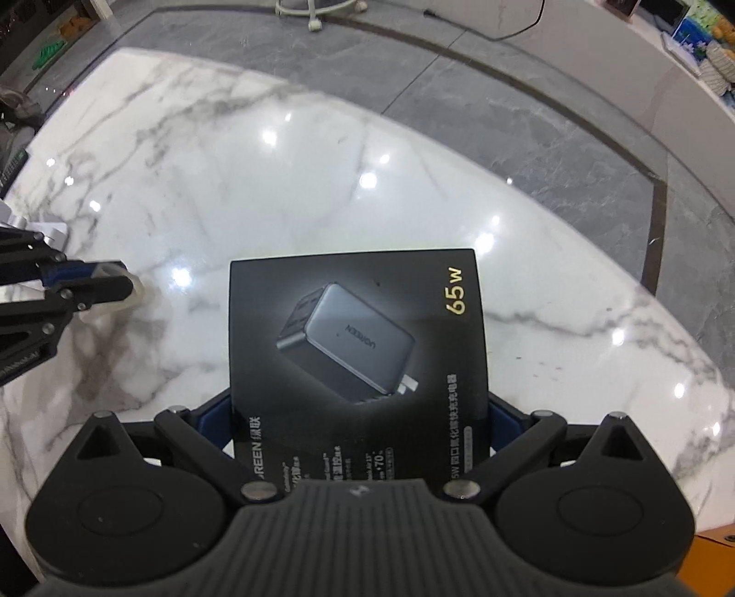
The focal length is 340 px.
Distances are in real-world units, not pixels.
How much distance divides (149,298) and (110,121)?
0.828 feet

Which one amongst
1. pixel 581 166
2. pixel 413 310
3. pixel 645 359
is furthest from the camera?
pixel 581 166

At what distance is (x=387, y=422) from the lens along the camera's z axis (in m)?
0.105

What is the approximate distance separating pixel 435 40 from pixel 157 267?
1188 mm

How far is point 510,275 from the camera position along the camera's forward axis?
0.188m

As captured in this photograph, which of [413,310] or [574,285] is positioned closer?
[413,310]

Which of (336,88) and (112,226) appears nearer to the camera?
(112,226)

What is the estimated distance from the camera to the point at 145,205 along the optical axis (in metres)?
0.214

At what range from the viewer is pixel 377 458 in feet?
0.344

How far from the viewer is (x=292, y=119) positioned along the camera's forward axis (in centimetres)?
22.3

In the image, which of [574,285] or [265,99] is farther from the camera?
[265,99]

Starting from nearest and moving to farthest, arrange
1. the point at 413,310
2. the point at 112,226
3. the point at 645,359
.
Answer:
the point at 413,310
the point at 645,359
the point at 112,226

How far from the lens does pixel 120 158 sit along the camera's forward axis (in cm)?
23.0

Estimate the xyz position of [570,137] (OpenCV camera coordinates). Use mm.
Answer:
(591, -537, 782)

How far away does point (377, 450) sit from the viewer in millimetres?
105

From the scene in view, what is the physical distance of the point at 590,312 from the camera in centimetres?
18.3

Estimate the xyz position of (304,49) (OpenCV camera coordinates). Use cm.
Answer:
(-20.5, -88.5, 85.8)

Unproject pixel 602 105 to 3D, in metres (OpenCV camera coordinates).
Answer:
(0.804, -0.741, 0.809)

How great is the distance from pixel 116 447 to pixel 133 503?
0.93 inches

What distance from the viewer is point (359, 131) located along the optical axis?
0.215 m

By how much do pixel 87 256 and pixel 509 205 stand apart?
0.312 metres

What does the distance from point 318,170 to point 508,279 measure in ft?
0.444

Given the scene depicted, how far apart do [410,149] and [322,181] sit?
0.062 meters
